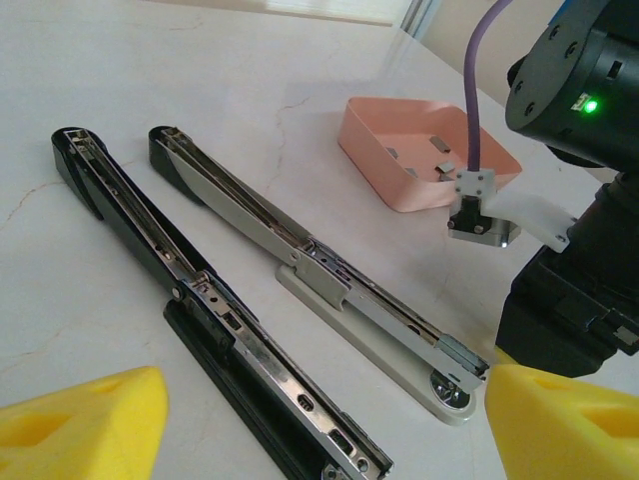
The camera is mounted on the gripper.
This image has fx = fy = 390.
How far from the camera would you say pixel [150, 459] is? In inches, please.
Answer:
about 3.4in
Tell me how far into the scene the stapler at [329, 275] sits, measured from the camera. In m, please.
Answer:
about 0.246m
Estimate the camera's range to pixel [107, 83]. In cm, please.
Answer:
about 34.2cm
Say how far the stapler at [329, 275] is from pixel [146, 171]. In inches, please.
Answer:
about 6.3in
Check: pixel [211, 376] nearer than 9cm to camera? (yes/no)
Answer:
no
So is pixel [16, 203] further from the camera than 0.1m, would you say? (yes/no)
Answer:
yes
